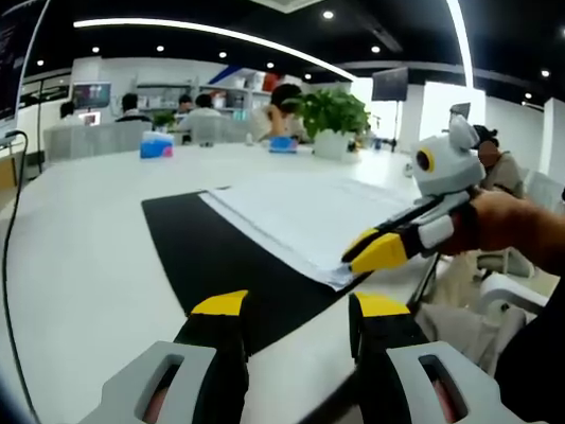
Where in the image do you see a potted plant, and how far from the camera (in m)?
(331, 121), 0.803 m

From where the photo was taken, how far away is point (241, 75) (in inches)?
193.99

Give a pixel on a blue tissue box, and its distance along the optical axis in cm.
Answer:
(156, 145), 71.0 cm

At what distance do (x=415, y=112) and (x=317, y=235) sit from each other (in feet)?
18.286

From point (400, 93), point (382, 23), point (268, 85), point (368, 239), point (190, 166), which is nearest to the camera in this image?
point (368, 239)

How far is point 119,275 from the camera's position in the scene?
15.9 centimetres

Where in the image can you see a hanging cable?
(4, 271)

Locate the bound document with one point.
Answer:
(302, 212)

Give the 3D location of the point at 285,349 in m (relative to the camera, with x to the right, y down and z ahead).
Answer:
(0.001, 0.086, 0.122)

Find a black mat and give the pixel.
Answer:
[213,254]

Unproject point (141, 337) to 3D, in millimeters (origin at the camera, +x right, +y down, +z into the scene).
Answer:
(-94, 84, 110)

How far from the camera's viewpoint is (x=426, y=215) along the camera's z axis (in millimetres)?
178

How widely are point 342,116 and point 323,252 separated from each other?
0.703 metres

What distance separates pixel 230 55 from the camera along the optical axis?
4.563m

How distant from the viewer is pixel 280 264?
0.211m

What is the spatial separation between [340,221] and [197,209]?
207 mm

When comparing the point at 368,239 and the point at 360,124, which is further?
the point at 360,124

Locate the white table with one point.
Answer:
(86, 250)

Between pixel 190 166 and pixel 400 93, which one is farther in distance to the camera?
pixel 400 93

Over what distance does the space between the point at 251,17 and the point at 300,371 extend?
14.700 feet

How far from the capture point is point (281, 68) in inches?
216.02

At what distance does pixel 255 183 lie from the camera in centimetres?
45.6

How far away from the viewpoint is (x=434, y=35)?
2.275 metres
